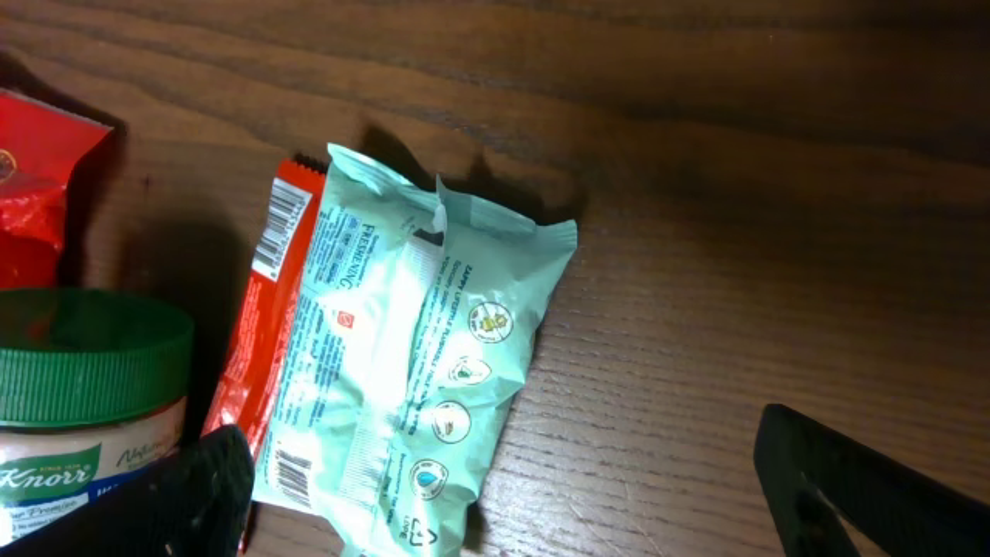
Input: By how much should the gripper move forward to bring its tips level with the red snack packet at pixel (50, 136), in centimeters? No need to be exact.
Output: 12 cm
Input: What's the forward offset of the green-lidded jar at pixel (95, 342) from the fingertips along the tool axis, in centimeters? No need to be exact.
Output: 6 cm
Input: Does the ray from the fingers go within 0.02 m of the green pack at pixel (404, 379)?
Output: No
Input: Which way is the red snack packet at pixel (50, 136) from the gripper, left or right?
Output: Left
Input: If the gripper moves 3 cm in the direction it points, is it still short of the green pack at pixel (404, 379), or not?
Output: Yes
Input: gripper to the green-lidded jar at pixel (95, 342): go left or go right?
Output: Left
